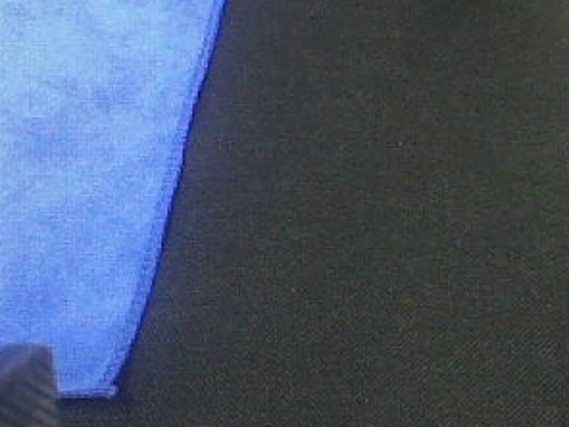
In the real scene, pixel (x=108, y=33) and pixel (x=556, y=251) are separated by 24 cm, point to point.
In the real scene, pixel (x=427, y=247) and pixel (x=493, y=145) are separated by 6 cm, point to point.
In the real scene, pixel (x=564, y=376) and pixel (x=404, y=22) are separated by 20 cm, point to point.
The camera sees pixel (x=564, y=376) at a depth of 36 cm.
Seen from the camera, pixel (x=16, y=81) lies at a depth of 46 cm.
